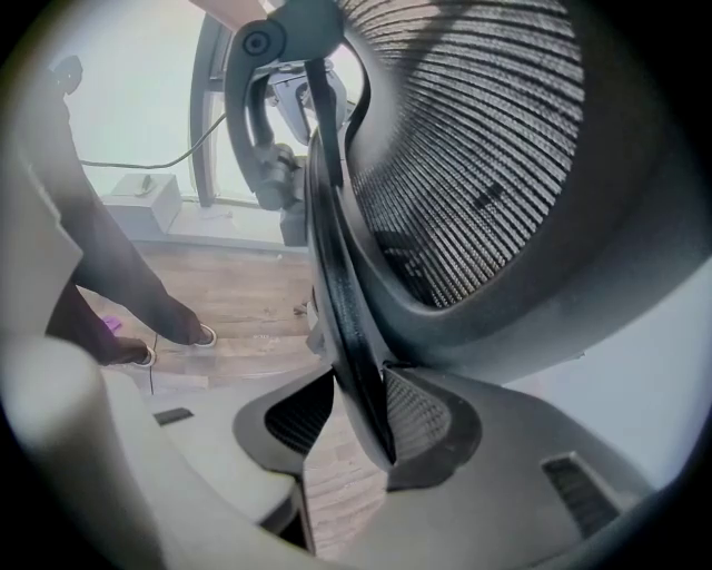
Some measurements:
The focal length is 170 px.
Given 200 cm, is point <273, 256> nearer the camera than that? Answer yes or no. yes
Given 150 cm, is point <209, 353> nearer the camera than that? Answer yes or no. yes
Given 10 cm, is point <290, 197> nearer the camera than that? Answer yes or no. no
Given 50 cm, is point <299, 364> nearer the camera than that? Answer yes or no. no
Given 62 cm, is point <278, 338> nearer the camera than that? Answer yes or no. no
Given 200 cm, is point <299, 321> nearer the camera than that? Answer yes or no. yes
